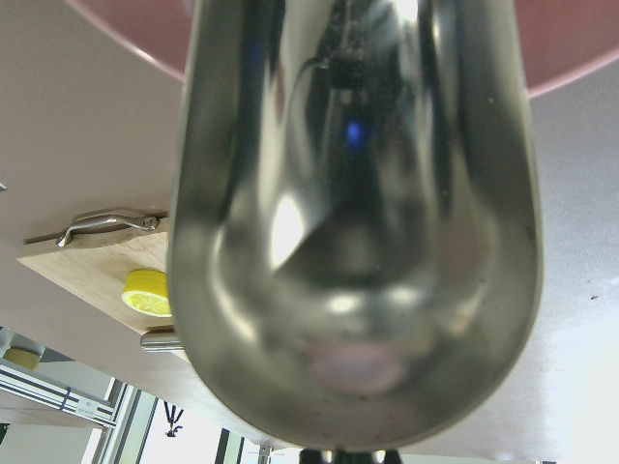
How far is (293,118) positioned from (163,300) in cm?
35.9

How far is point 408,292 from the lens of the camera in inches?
4.29

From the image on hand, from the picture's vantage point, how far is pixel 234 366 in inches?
4.43

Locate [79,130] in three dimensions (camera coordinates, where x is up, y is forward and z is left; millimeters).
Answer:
(69, 308, 159)

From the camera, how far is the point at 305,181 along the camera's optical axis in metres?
0.107

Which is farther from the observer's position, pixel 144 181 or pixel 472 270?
pixel 144 181

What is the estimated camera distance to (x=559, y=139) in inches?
10.45

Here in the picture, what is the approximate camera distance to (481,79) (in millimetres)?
114

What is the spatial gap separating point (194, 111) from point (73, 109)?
22.4cm

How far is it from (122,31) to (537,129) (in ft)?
0.747

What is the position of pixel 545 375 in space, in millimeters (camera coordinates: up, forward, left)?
(-187, 575, -302)

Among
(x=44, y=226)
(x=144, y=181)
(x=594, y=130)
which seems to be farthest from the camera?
(x=44, y=226)

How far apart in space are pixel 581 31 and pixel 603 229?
0.253 m

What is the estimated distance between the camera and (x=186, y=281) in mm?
113

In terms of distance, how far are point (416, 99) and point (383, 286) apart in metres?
0.046

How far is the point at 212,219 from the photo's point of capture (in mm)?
112

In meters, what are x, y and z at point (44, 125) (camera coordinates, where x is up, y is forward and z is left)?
(0.072, 0.307, 0.183)

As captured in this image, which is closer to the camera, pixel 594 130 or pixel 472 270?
pixel 472 270

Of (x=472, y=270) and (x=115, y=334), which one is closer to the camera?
(x=472, y=270)

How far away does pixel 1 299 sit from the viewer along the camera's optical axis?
583 millimetres

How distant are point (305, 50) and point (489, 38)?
5.0cm

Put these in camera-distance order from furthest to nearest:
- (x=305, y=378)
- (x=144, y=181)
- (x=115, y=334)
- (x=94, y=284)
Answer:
(x=115, y=334), (x=94, y=284), (x=144, y=181), (x=305, y=378)

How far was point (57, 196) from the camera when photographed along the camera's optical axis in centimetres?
37.5
